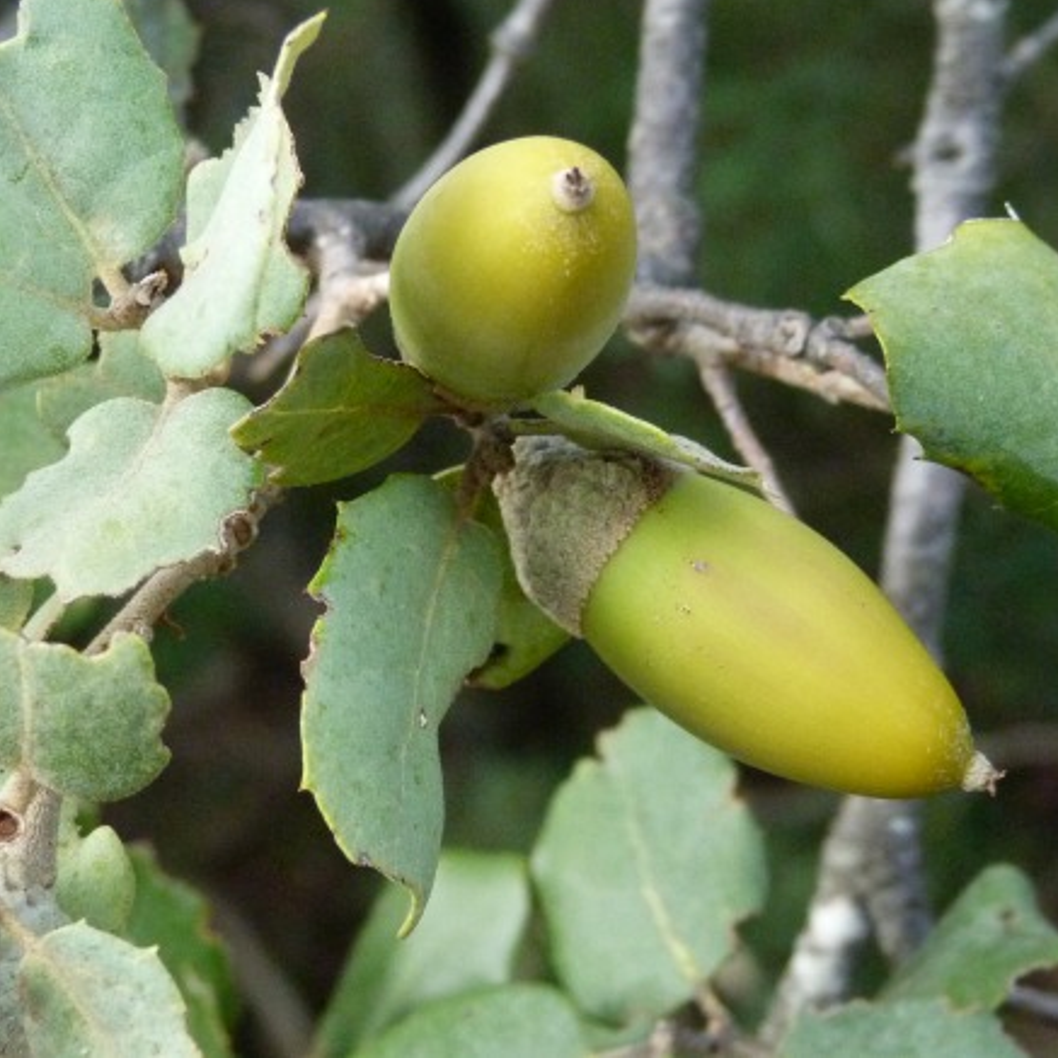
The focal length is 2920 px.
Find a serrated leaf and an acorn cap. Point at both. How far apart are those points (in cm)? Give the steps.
Serrated leaf: at (393, 669), depth ≈ 17.1 cm
Acorn cap: at (572, 516), depth ≈ 17.9 cm
Difference in the image plane ≈ 1.4 cm
Depth difference = 17.9 − 17.1 = 0.8 cm
Distance = √(difference in the image plane² + depth difference²) = √(1.4² + 0.8²) = 1.6 cm
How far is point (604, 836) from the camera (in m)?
0.251
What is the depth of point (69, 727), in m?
0.169
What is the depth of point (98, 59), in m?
0.186
